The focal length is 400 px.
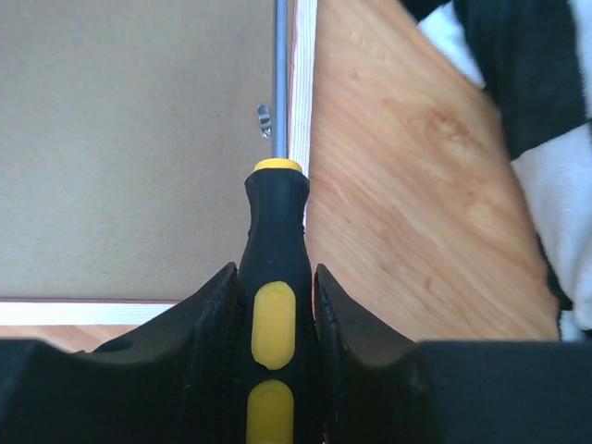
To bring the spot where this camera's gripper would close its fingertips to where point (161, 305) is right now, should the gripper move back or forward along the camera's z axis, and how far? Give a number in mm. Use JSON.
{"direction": "forward", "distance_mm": 111}

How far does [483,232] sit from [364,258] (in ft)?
0.342

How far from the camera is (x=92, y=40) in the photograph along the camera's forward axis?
0.253 metres

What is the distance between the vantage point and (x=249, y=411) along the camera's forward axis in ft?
0.316

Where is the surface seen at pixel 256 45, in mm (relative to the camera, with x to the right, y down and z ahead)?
(-27, -122, 273)

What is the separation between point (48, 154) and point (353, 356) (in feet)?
0.832

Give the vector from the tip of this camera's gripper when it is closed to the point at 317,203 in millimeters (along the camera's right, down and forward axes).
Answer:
(23, -33, 145)

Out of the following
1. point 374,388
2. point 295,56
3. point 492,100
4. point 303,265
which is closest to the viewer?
point 374,388

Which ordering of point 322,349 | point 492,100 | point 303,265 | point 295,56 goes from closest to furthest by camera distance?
point 322,349 < point 303,265 < point 295,56 < point 492,100

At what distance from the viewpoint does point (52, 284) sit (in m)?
0.249

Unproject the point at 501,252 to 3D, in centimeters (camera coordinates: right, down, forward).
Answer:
(17.0, 2.6, 32.8)

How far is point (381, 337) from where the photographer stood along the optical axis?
0.266 feet

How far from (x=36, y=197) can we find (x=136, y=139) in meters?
0.071

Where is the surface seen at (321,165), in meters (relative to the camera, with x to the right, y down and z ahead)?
(0.019, -0.042, 0.294)

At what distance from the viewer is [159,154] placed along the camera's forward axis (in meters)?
0.260

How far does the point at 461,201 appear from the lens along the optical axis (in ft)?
1.048

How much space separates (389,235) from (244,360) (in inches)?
8.81

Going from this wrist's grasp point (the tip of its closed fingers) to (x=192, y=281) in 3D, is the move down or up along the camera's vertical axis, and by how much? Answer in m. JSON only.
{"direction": "down", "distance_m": 0.021}

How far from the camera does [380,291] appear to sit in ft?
1.006

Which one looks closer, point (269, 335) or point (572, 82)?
point (269, 335)

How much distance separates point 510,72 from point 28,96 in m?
0.310

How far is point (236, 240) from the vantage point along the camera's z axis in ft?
0.894

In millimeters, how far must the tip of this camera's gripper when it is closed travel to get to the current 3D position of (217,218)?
130

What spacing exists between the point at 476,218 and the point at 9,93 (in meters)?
0.343

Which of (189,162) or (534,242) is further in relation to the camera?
(534,242)

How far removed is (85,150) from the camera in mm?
251

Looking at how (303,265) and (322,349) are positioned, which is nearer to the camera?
(322,349)
